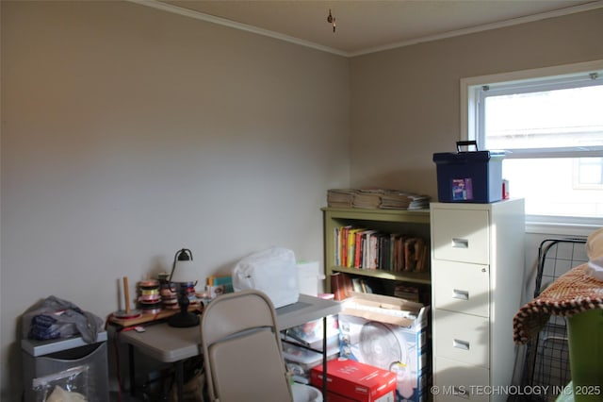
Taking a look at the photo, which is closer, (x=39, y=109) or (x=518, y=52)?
(x=39, y=109)

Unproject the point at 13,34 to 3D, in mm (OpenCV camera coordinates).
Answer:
(-1283, -741, 2285)

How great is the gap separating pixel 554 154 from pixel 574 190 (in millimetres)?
250

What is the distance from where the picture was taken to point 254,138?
3344 millimetres

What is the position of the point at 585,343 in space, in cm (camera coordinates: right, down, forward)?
(62, 31, 113)

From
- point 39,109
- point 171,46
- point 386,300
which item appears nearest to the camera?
point 39,109

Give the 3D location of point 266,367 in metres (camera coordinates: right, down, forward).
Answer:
(-0.17, 0.79, 2.44)

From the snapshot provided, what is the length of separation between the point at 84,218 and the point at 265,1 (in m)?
1.48

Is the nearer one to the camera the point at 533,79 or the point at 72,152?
the point at 72,152

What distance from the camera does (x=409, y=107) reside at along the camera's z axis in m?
3.71

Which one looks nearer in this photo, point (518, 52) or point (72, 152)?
point (72, 152)

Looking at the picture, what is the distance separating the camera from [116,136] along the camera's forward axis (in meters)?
2.65

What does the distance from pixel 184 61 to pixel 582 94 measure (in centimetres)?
239

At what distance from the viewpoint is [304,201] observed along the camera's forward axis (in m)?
3.71

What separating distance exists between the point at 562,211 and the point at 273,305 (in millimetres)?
1911

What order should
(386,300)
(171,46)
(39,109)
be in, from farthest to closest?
(386,300), (171,46), (39,109)

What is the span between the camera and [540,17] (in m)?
3.08

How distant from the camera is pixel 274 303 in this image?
2.79 meters

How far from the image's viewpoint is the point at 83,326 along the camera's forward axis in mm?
2303

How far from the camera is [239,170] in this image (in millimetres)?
3256

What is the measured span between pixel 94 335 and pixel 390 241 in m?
2.00

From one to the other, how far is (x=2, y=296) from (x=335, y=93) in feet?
8.61

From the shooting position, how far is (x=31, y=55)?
2.35 metres
